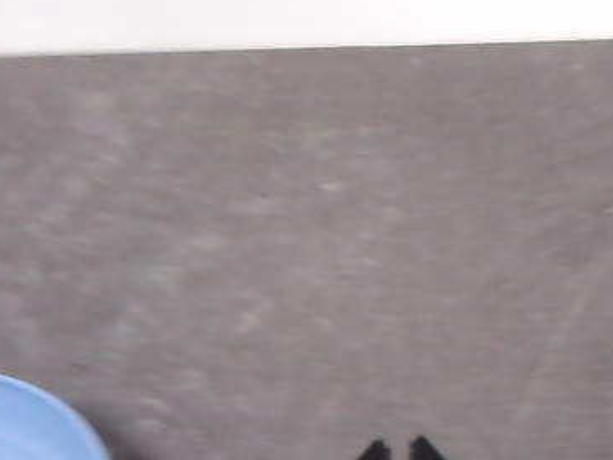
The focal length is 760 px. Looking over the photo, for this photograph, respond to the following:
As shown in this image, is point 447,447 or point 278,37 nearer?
point 447,447

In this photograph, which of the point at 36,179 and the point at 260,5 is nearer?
the point at 36,179

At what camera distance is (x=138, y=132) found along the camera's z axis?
0.564 m

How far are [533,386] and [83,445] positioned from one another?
170 millimetres

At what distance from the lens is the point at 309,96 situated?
0.602 meters

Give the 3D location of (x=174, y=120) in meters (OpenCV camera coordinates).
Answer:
(-0.095, -0.079, 0.579)

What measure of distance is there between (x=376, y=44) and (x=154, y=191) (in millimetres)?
301

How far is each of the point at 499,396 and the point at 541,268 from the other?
0.319 feet

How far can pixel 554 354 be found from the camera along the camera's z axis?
31.3 cm

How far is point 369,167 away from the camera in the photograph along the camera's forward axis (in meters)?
0.486

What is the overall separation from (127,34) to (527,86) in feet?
1.190

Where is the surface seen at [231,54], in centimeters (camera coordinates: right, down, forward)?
(-6.5, -15.6, 70.4)

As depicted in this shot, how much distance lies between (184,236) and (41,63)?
36.6 centimetres

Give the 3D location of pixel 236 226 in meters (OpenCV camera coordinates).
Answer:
(-0.039, -0.002, 0.434)

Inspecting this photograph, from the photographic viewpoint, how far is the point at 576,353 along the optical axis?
12.30 inches

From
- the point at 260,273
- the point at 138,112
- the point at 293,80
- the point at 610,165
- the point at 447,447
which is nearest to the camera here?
the point at 447,447

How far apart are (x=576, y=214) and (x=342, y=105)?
0.227 metres

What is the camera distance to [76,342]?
0.354 m

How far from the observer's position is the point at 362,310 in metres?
0.353

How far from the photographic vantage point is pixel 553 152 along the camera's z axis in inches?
19.05

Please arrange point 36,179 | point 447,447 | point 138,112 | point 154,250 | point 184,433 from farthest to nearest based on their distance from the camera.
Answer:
point 138,112
point 36,179
point 154,250
point 184,433
point 447,447

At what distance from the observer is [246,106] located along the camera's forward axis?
59.3 cm

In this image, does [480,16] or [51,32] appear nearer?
[480,16]
